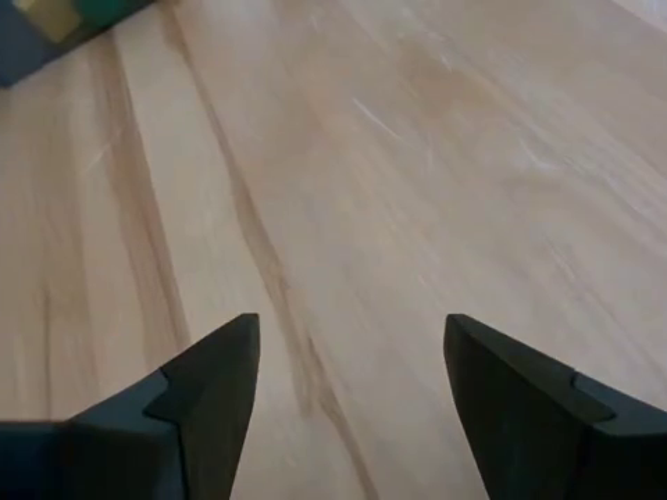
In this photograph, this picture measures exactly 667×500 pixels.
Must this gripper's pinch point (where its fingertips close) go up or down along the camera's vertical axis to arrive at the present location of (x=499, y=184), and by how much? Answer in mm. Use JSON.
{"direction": "up", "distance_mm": 45}

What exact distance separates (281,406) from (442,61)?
17.5 centimetres

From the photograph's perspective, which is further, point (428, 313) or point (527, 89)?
point (527, 89)

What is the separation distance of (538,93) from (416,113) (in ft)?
0.169

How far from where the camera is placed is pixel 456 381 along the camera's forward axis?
9.8 centimetres

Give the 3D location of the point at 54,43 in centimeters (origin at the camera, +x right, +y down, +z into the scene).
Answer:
(-21.2, -15.7, 33.0)

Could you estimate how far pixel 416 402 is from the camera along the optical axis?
15.2 centimetres

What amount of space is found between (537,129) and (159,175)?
186 mm

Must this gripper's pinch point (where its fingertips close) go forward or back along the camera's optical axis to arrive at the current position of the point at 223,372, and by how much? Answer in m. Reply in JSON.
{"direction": "back", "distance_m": 0.036}

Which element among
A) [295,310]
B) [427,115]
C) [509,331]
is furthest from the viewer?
[427,115]

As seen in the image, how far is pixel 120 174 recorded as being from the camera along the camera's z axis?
9.87 inches

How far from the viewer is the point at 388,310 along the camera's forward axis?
0.557 feet

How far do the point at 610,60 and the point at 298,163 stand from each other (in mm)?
140

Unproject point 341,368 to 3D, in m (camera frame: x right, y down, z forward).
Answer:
(0.003, 0.043, 0.164)

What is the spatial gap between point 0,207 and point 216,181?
15.4 centimetres

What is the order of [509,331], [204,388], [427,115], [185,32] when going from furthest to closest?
[185,32] > [427,115] > [509,331] > [204,388]

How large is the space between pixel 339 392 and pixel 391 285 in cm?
4.4

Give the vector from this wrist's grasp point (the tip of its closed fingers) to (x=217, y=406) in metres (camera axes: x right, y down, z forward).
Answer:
(-0.023, 0.006, -0.038)

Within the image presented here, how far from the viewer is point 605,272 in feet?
0.510

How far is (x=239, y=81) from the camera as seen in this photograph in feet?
0.850

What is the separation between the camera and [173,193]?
231 mm

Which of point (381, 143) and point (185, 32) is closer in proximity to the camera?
point (381, 143)

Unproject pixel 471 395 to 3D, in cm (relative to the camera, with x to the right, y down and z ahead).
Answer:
(2.7, 2.9, 9.1)

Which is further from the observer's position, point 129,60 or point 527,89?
point 129,60

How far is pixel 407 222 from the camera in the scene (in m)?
0.185

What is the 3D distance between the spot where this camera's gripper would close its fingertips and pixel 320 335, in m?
0.065

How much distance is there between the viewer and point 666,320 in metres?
0.144
